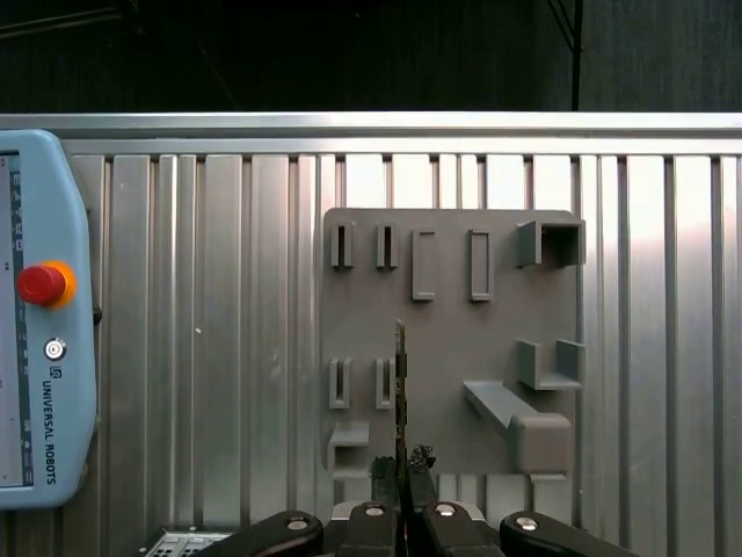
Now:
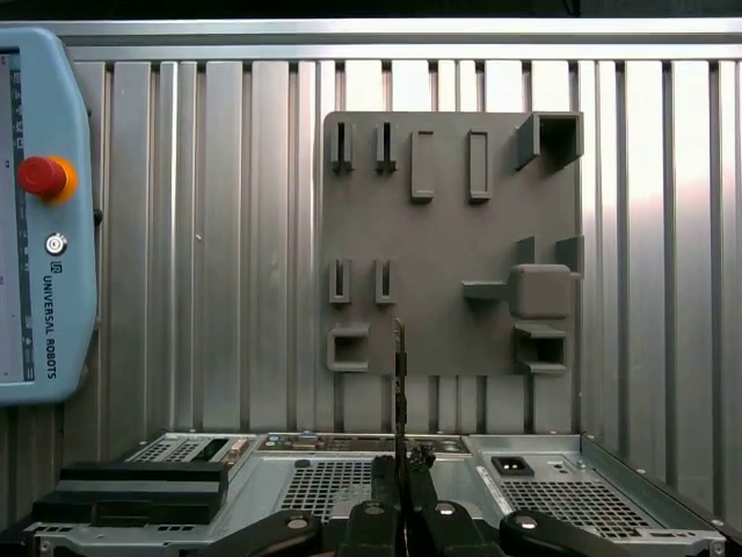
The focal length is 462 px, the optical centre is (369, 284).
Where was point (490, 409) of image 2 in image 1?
[491, 504]
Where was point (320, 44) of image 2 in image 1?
[320, 137]
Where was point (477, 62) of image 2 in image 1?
[478, 155]
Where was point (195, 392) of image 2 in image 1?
[195, 488]
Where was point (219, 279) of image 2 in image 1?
[219, 374]
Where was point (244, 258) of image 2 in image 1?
[244, 354]
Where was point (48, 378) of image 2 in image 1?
[47, 484]
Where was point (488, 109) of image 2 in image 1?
[490, 204]
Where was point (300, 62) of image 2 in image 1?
[300, 155]
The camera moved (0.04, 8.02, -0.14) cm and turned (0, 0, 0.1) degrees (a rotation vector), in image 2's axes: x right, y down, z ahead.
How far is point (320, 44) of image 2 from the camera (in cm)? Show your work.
Same point in image 1: (320, 137)
Lens distortion: small
With the camera's turn undone = (320, 137) rotated by (0, 0, -0.1) degrees = (320, 137)
Disparity in y = 137 - 44 = 93 px
Pixels from centre = 137 - 284 = -147 px
Depth = (focal length * move down - pixels from centre * move ahead) / disparity = (462 * 8.02 - (-147) * (-0.14)) / 93 = (3705.24 - 20.58) / 93 = 3684.66 / 93 = 39.6 cm
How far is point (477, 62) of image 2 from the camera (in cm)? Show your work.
Same point in image 1: (478, 155)
Lens distortion: small
With the camera's turn undone = (478, 155) rotated by (0, 0, -0.1) degrees = (478, 155)
Disparity in y = 155 - 62 = 93 px
Pixels from centre = 155 - 284 = -129 px
Depth = (focal length * move down - pixels from centre * move ahead) / disparity = (462 * 8.02 - (-129) * (-0.14)) / 93 = (3705.24 - 18.06) / 93 = 3687.18 / 93 = 39.6 cm
